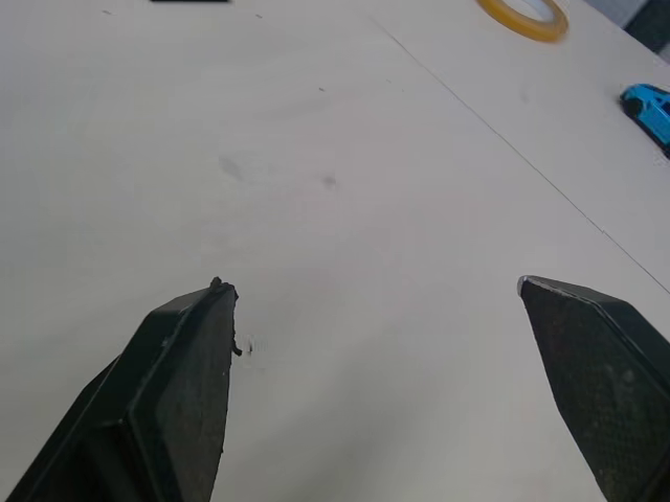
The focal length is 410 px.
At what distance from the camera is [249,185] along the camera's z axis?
20.2 centimetres

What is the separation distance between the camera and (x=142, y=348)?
0.209 feet

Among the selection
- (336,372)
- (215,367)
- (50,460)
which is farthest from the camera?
(336,372)

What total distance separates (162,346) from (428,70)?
1.063 ft

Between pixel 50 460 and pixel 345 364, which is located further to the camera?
pixel 345 364

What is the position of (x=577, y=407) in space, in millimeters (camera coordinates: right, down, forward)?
(46, 30, 77)

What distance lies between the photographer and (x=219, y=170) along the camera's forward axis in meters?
0.201

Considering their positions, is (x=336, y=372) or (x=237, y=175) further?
(x=237, y=175)

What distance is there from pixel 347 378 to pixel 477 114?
25.2cm

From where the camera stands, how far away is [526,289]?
98 mm

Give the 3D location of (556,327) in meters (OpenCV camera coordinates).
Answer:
(0.046, 0.016, 0.085)

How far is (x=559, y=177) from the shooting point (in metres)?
0.297

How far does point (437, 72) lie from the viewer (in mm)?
328

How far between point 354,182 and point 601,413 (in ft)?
0.566

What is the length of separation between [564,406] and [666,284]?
251 mm

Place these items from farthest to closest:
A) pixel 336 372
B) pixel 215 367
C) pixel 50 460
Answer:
pixel 336 372 → pixel 215 367 → pixel 50 460

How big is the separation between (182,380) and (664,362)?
7.3cm

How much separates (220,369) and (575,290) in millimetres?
74

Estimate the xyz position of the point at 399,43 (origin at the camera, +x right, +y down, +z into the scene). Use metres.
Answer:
(0.054, -0.174, 0.337)

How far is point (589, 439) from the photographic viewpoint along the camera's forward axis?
74 millimetres

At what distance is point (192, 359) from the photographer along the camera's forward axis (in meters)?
0.067

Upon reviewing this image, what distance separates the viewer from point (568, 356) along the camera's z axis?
0.080 meters

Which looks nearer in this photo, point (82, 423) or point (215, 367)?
point (82, 423)
